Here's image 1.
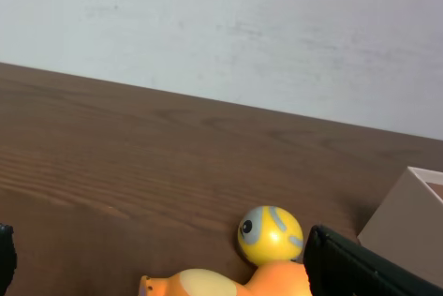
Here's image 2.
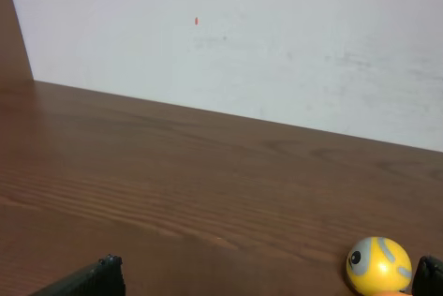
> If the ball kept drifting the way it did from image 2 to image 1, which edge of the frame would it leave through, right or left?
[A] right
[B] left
B
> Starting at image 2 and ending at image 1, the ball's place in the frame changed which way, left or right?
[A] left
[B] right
A
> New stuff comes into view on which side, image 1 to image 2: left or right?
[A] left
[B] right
A
